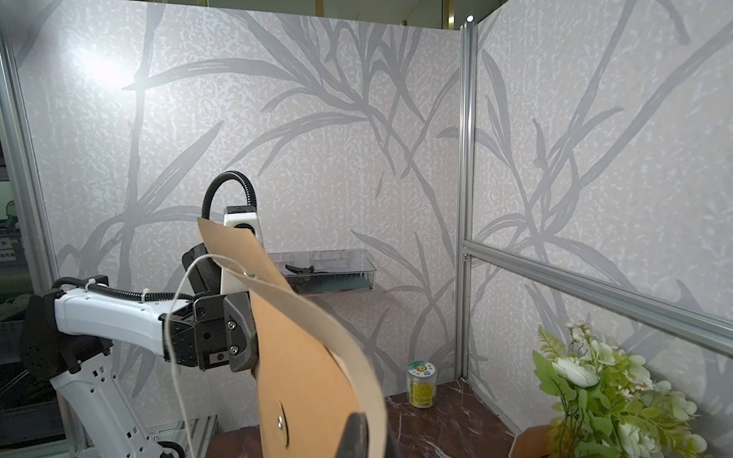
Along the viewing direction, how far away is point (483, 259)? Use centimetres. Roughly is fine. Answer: 88 centimetres
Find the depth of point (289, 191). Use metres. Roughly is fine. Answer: 0.82 metres
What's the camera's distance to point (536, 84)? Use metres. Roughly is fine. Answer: 0.69 metres
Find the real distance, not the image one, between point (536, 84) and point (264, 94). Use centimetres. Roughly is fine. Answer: 61 centimetres
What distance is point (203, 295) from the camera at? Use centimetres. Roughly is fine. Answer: 38 centimetres
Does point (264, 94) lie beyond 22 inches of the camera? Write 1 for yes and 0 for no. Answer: 1
